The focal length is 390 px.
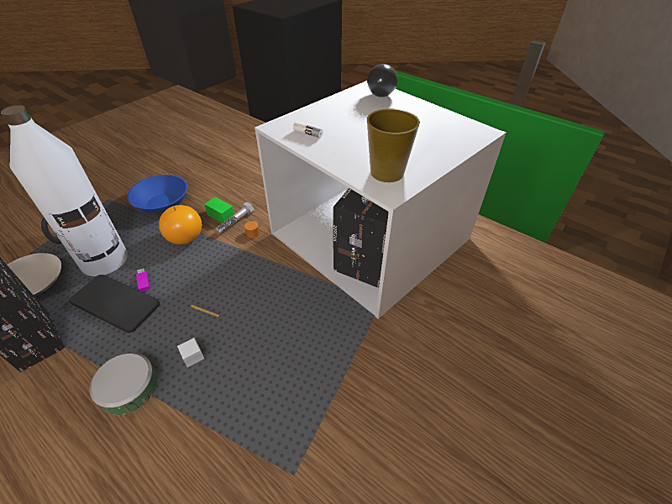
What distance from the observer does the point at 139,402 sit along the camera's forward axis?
0.562m

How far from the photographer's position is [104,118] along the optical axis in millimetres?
1199

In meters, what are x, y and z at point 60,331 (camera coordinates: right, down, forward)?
(-0.466, 0.135, 0.664)

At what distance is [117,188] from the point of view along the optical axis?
37.31 inches

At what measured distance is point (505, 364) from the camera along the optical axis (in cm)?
62.4

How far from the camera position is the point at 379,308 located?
664 millimetres

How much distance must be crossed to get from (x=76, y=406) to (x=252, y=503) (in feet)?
0.995

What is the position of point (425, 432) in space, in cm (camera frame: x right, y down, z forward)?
(12.6, 25.4, 55.1)

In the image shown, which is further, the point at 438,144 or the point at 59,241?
the point at 59,241

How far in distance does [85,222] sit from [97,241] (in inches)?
1.82

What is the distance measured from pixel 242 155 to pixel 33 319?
2.054 ft

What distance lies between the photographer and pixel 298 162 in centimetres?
77.2

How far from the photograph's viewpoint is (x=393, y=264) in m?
0.605

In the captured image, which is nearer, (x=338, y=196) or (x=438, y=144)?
(x=438, y=144)

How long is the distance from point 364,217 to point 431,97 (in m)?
1.205

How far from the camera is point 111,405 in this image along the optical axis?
0.542 m

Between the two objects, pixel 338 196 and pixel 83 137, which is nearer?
pixel 338 196

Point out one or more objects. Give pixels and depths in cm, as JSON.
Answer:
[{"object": "bottle", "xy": [63, 194], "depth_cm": 62.3}, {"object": "plug", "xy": [142, 280], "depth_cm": 73.0}, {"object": "can", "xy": [123, 384], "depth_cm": 56.1}, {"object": "battery", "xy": [307, 129], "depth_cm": 63.5}]
